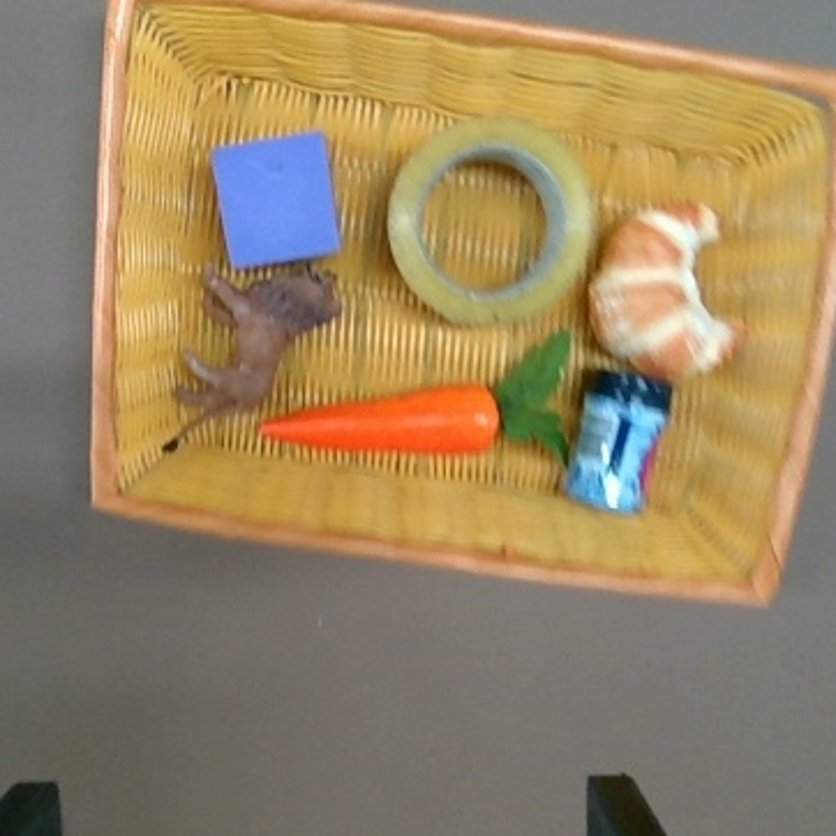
Along the image's horizontal axis, which side of the jaws does the whole tray at (820, 324) fall on?
Answer:
right
so is the tape at (490, 220) more than 40 in from the fingertips in a straight line or what? Answer yes or no.
Answer:
no
